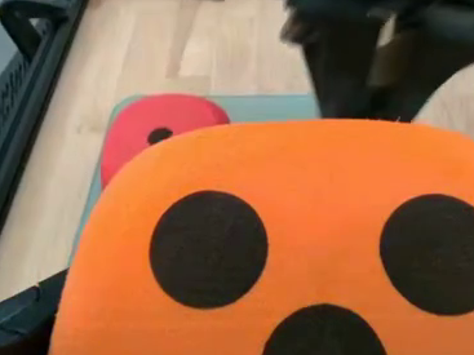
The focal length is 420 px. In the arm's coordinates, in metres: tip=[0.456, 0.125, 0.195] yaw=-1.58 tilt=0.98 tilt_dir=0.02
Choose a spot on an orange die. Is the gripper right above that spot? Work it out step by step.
Orange die: at (324, 257)
Going straight down, the gripper lands at: (308, 245)
Gap right in the picture ≈ 0.000 m
Gap up in the picture ≈ -0.023 m
Picture right, in the arm's axes = (cos(yaw), sin(yaw)) = (cos(-1.58), sin(-1.58)) = (-0.009, -1.000)
Picture up, in the arm's axes = (-sin(yaw), cos(yaw)) = (1.000, -0.009)
Move = gap right * picture right + gap up * picture up = 0.000 * (-0.009, -1.000) + (-0.023) * (1.000, -0.009) = (-0.023, 0.000) m
Target = tip + move = (0.456, 0.125) + (-0.023, 0.000) = (0.433, 0.125) m
Distance to move = sqrt((-0.023)^2 + 0.000^2) = 0.023 m
Lined up (within 0.02 m)? 0.023 >= 0.02, so no
